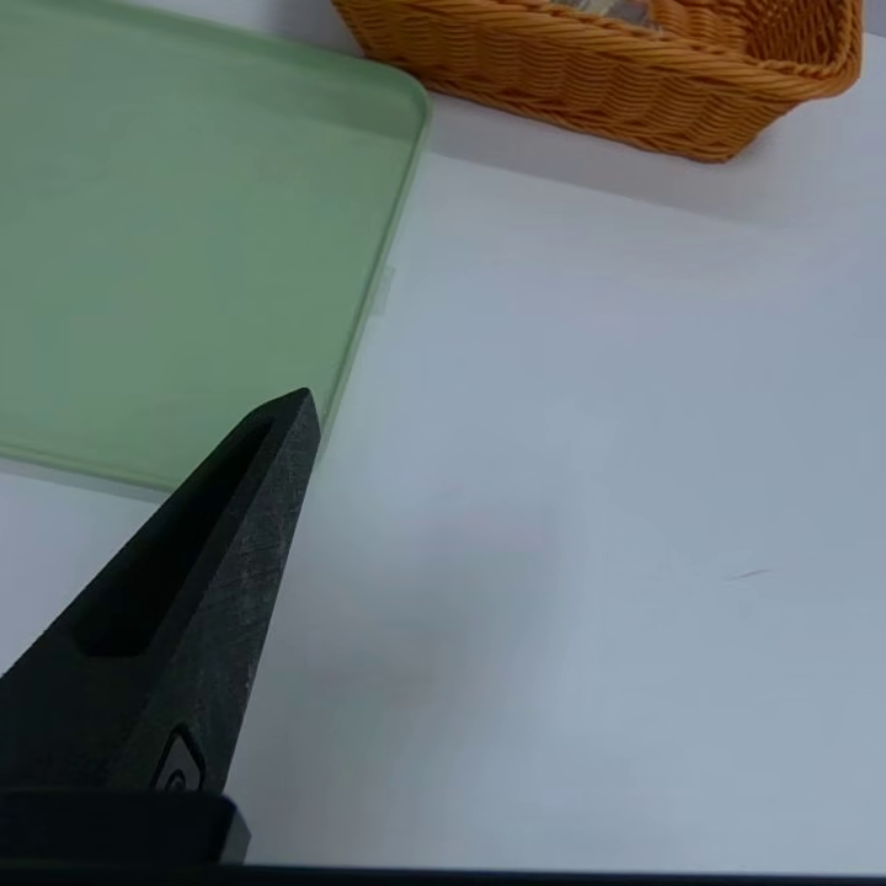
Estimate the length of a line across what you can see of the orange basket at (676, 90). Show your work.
Real span ≈ 22.7 cm
Edge pixels: (422, 81), (853, 81)
Span in the image = 853 − 422 = 431 px
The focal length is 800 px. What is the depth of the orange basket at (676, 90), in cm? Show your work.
Depth = focal length × real span / span in the image = 800 × 22.7 / 431 = 42.1 cm
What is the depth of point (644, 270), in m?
0.42
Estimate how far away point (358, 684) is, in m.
0.31
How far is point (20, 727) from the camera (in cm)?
6.5
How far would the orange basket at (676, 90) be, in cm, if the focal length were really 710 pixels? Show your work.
Depth = focal length × real span / span in the image = 710 × 22.7 / 431 = 37.4 cm
